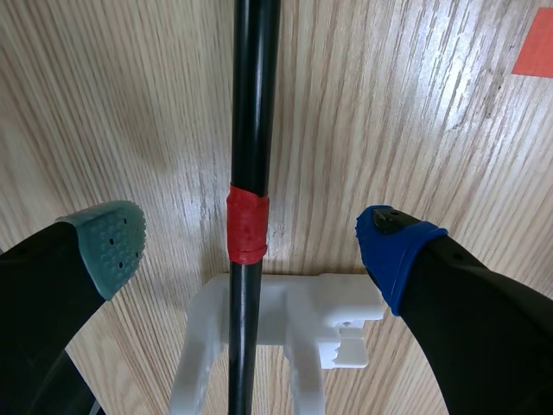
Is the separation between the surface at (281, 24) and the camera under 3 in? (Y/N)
N
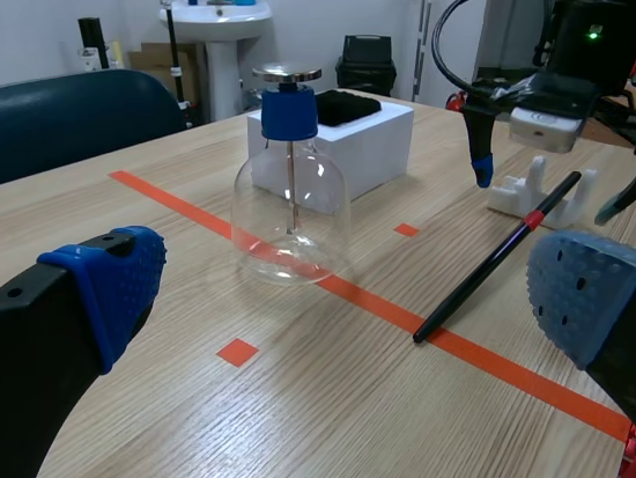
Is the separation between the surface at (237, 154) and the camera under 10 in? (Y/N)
N
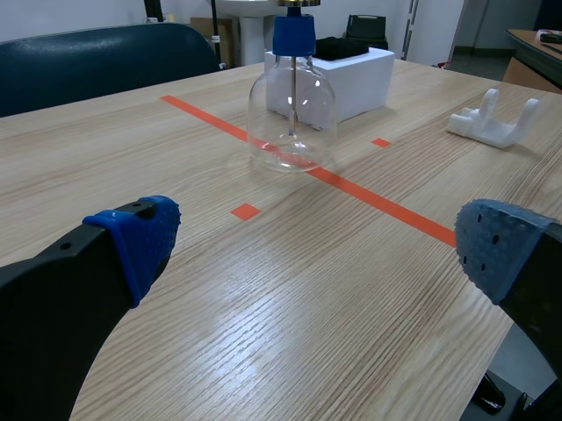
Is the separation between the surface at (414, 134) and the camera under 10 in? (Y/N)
N
